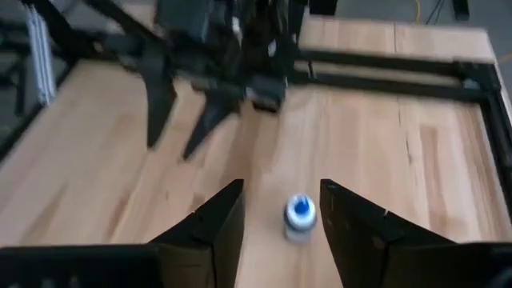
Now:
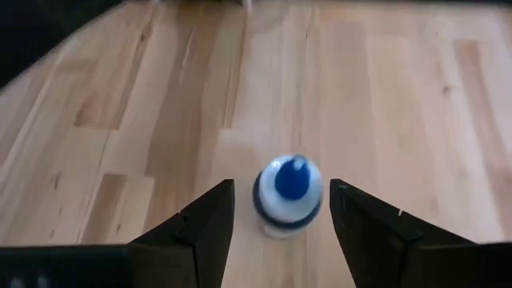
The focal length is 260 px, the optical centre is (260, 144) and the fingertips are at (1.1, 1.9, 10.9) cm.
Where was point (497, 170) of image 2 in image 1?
[437, 215]
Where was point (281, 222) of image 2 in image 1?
[295, 225]
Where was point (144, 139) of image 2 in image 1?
[217, 176]
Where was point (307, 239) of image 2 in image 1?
[311, 244]
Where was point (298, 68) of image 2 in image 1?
[314, 137]
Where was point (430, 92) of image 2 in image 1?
[399, 159]
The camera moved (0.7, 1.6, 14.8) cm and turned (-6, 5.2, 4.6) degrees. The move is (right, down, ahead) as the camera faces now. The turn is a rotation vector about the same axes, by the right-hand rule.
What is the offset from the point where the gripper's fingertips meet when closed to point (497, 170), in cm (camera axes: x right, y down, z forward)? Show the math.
Same point in image 1: (437, 215)
Lens distortion: small
Corrected for the turn = (437, 215) rotated by (6, -5.2, -4.6) degrees = (405, 171)
Shift in x = 405 - 497 = -92 px
Pixels from centre = 405 - 260 = 145 px
Depth = (focal length · move right - pixels from centre · move ahead) / shift = (260 · 0.7 - 145 · 14.8) / (-92) = (182 - 2146) / (-92) = -1964 / (-92) = 21.3 cm
Right of the camera ≈ 19.7 cm
Down from the camera ≈ 2.2 cm
Offset = (right, down, depth) - fingertips = (19.7, 2.2, 21.3) - (1.1, 1.9, 10.9) = (18.6, 0.3, 10.4) cm
Between the fingers? no
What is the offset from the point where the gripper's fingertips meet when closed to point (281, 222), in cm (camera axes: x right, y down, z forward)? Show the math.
Same point in image 1: (295, 225)
Lens distortion: small
Corrected for the turn = (295, 225) rotated by (6, -5.2, -4.6) degrees = (276, 193)
Shift in y = 193 - 222 = -29 px
Pixels from centre = 193 - 144 = 49 px
Depth = (focal length · move down - pixels from centre · move ahead) / shift = (260 · 1.6 - 49 · 14.8) / (-29) = (416 - 725.2) / (-29) = -309.2 / (-29) = 10.7 cm
Right of the camera = (x - centre x) · depth / focal length = (281 - 260) · 10.7 / 260 = 0.9 cm
Down from the camera = (y - centre y) · depth / focal length = (222 - 144) · 10.7 / 260 = 3.2 cm
Offset = (right, down, depth) - fingertips = (0.9, 3.2, 10.7) - (1.1, 1.9, 10.9) = (-0.2, 1.3, -0.2) cm
Between the fingers? maybe
